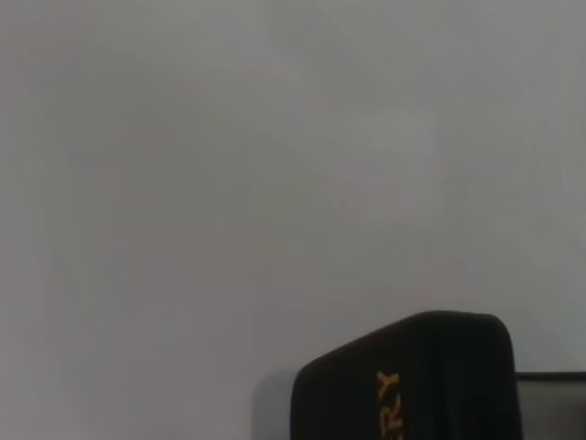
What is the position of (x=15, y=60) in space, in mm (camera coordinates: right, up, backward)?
(-119, 69, -425)

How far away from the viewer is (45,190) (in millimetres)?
407

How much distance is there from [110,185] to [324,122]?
93 mm

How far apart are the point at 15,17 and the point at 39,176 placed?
0.076 metres

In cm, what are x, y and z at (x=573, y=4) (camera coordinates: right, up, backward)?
(11.9, 9.3, -44.8)

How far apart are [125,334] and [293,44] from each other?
0.472 ft

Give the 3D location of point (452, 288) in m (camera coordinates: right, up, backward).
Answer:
(0.062, -0.027, -0.409)

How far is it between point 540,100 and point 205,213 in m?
0.148

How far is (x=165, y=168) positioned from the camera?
41.4 cm

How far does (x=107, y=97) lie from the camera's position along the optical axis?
0.422 m

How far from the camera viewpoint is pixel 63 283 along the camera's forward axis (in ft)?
1.300

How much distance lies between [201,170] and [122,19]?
7.9 cm

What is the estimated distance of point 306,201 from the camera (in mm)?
415

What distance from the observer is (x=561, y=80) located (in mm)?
438

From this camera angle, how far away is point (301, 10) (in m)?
0.440

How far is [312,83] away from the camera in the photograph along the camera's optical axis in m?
0.430

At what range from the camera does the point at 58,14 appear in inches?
17.03

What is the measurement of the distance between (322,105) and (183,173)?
0.217 ft
